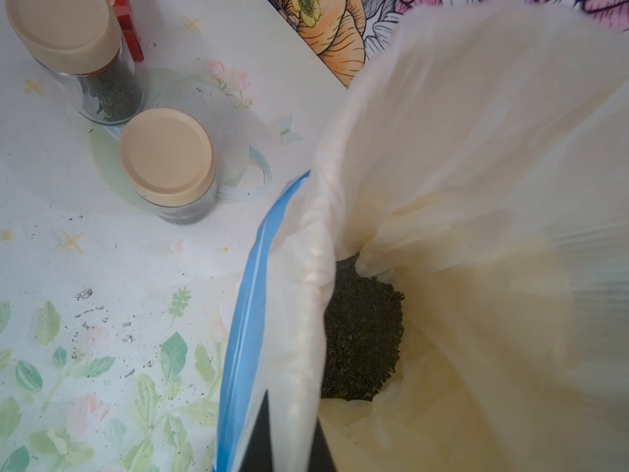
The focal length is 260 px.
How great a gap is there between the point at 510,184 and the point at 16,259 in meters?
0.453

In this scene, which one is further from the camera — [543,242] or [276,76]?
[276,76]

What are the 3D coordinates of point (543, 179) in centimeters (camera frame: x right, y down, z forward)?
(12.4, -2.9, 16.2)

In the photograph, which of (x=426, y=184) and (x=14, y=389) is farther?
(x=14, y=389)

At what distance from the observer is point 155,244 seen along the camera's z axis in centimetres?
30.8

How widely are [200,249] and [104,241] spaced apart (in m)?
0.110

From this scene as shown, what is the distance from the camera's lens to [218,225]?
33.8 cm

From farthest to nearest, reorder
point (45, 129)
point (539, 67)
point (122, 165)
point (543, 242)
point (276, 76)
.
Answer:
point (276, 76) > point (45, 129) > point (122, 165) > point (543, 242) > point (539, 67)

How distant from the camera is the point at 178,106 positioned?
343 mm

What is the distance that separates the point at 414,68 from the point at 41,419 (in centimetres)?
42.8

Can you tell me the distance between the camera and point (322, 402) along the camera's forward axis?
262mm

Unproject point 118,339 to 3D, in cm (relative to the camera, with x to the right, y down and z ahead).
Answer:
(-22.7, 11.2, 27.8)

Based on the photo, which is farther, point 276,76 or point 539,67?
point 276,76

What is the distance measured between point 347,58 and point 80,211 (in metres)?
0.408

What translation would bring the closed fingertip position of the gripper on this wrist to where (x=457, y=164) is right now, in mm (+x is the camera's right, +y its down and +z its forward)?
(90, -92, 71)

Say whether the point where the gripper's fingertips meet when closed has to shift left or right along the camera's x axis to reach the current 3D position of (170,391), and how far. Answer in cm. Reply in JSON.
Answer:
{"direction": "left", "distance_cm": 16.1}

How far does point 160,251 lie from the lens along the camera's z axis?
309mm

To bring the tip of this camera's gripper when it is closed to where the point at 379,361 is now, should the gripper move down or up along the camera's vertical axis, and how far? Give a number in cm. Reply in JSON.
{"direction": "down", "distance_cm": 7.5}

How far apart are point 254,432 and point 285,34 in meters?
0.489

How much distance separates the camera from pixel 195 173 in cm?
24.0

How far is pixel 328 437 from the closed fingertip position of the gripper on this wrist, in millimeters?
143

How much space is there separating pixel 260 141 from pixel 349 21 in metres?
0.186

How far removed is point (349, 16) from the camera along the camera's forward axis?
36.5cm

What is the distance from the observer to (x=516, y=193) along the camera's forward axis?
0.175 meters

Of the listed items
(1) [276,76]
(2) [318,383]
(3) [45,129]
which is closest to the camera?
(2) [318,383]

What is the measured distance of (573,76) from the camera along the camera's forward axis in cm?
12.6

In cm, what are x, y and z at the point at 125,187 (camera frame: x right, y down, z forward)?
(-23.6, -5.7, 30.5)
